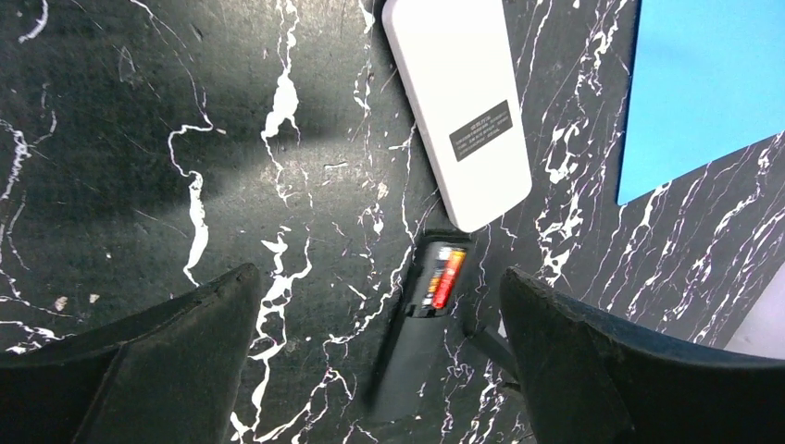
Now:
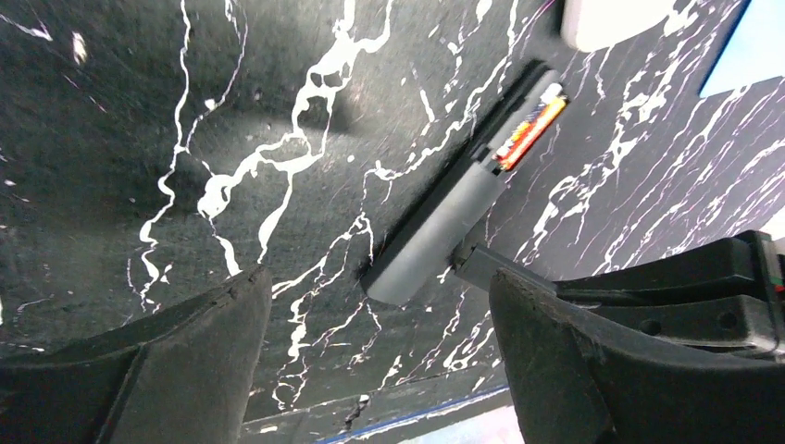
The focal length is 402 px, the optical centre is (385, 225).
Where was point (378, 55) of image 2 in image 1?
[307, 278]
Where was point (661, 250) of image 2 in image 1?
[657, 314]
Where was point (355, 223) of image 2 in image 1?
[326, 375]
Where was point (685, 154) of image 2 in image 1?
[632, 242]
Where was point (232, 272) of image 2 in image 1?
[238, 428]
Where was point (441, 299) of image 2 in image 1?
[426, 408]
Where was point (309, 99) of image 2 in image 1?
[265, 315]
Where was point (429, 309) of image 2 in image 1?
[418, 417]
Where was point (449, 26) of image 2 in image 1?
[356, 245]
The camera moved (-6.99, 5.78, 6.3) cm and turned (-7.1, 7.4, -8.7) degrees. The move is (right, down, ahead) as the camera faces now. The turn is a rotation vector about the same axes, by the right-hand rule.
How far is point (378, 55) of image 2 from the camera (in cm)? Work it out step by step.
Same point in image 1: (307, 278)
Lens distortion: small
Without the rotation = (307, 278) rotated by (7.1, -7.4, 8.7) degrees = (249, 212)
Disparity in y = 212 - 55 = 157 px
Pixels from centre = 212 - 225 = -13 px
Depth = (focal length * move down - pixels from centre * move ahead) / disparity = (402 * 5.78 - (-13) * 6.3) / 157 = (2323.56 - (-81.9)) / 157 = 2405.46 / 157 = 15.3 cm
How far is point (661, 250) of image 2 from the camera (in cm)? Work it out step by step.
Same point in image 1: (657, 314)
Lens distortion: small
Without the rotation = (657, 314) rotated by (7.1, -7.4, 8.7) degrees = (571, 291)
Disparity in x = 571 - 661 = -90 px
Pixels from centre = 571 - 385 = 186 px
Depth = (focal length * move right - pixels from centre * move ahead) / disparity = (402 * (-6.99) - 186 * 6.3) / (-90) = (-2809.98 - 1171.8) / (-90) = -3981.78 / (-90) = 44.2 cm
